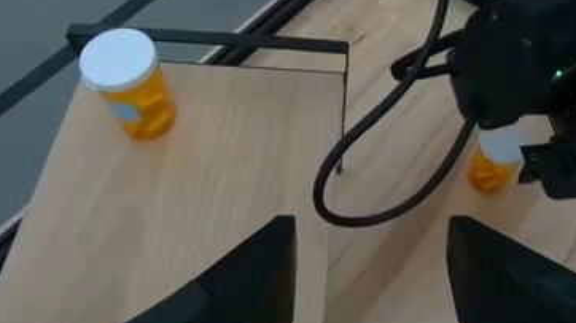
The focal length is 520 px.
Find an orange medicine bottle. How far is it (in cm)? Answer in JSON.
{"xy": [121, 70], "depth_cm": 30.3}
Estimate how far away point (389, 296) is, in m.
0.45
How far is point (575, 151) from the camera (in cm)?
34.9
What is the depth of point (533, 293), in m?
0.07
